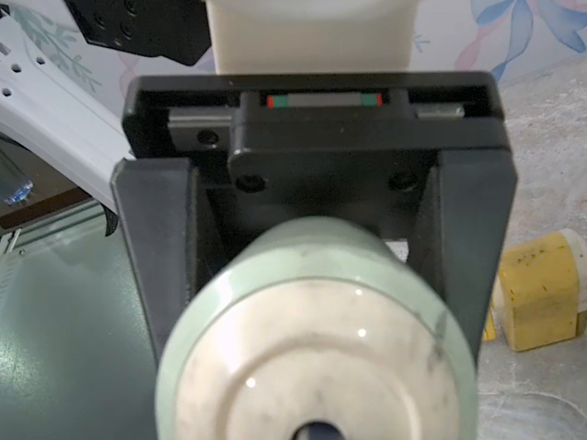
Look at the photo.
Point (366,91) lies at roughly 127 millimeters from the camera.
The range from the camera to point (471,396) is 73 millimeters.
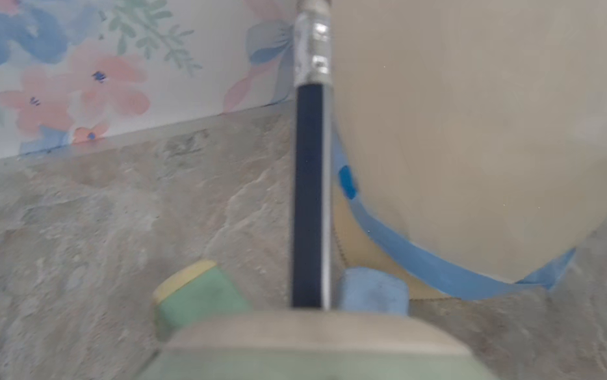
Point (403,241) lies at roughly 345 millimeters from the camera.
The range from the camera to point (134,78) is 489 millimeters.
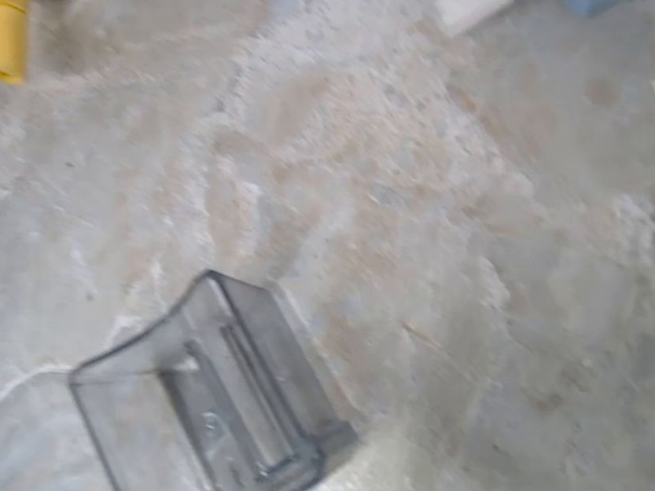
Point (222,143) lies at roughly 186 millimeters from the camera.
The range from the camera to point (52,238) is 200 millimeters.
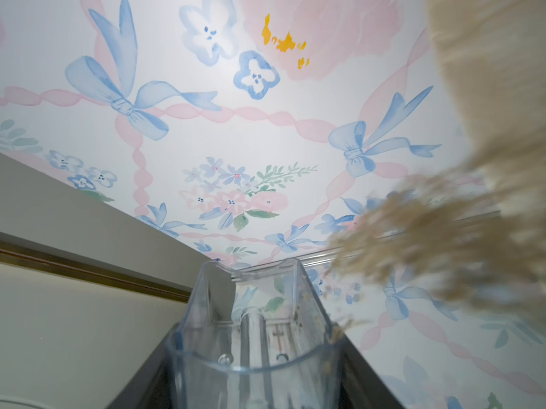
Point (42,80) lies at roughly 304 millimeters from the camera.
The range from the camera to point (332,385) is 67 millimeters.
